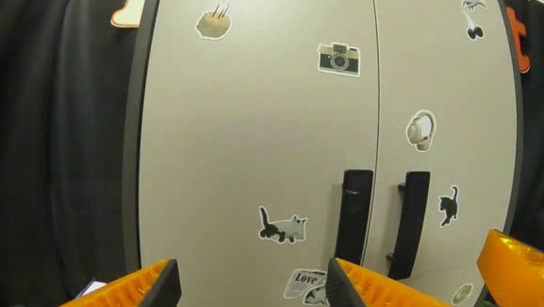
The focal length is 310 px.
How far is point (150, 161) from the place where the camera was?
292 mm

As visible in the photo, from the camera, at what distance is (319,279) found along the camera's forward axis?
0.318 m

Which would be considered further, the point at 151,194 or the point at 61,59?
the point at 61,59

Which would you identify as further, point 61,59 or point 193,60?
point 61,59

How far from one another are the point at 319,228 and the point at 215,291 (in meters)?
0.144

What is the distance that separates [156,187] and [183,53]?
162 mm

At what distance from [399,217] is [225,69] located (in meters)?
0.266

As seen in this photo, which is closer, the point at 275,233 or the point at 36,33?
the point at 275,233

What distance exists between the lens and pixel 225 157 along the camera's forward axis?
0.983 feet

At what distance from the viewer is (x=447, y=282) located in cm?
32.9

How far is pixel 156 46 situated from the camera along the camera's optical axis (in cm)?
28.5

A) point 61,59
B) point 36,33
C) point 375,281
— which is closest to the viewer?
point 375,281

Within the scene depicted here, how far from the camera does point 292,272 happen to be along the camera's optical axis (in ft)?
1.033

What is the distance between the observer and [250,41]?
29.5 cm

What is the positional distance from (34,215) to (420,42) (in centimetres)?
88.6

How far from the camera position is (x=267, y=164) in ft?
0.997

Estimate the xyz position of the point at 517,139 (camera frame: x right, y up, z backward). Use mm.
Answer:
(352, 13, -327)

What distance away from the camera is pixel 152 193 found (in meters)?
0.294

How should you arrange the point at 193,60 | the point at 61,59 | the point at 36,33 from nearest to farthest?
the point at 193,60
the point at 36,33
the point at 61,59

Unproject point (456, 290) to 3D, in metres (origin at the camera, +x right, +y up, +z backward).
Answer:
(0.265, -0.228, -0.331)

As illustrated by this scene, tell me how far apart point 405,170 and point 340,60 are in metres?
0.155

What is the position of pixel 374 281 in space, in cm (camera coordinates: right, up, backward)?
(4.7, -6.6, -12.0)

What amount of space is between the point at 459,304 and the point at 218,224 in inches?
14.88
